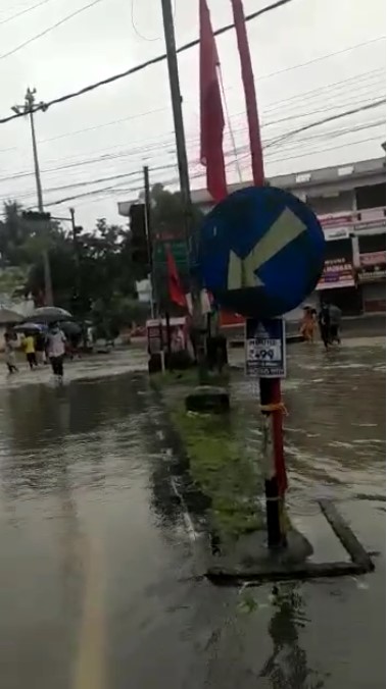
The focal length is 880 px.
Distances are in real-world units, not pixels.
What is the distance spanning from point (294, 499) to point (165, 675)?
324 centimetres

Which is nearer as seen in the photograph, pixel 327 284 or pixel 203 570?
pixel 203 570

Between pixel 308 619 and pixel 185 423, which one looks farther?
pixel 185 423

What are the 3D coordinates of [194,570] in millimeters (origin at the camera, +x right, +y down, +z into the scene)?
(6, 1306, 5059)

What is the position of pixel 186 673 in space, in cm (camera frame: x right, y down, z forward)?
(-3, 137, 364)

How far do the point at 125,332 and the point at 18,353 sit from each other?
7.59m

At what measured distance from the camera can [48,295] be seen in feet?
149

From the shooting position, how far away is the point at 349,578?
4676mm

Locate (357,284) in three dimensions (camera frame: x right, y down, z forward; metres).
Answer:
(8.15, -2.96, 43.41)

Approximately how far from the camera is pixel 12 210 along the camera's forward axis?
51.8 metres

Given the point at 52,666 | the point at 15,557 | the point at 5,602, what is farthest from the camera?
the point at 15,557

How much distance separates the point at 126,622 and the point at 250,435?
5.58 m

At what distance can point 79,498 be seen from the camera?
7.30 meters

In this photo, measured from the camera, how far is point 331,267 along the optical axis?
4403 centimetres

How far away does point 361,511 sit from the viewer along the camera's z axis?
629cm

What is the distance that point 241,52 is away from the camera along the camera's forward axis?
5703 mm

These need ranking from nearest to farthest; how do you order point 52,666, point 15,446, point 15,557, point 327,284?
point 52,666, point 15,557, point 15,446, point 327,284

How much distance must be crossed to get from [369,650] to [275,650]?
41cm

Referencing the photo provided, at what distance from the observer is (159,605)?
4.49 m

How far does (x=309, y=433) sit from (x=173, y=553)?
4.76m

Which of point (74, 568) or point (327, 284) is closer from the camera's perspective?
point (74, 568)

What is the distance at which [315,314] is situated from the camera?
32.3 metres

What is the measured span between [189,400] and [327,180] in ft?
113
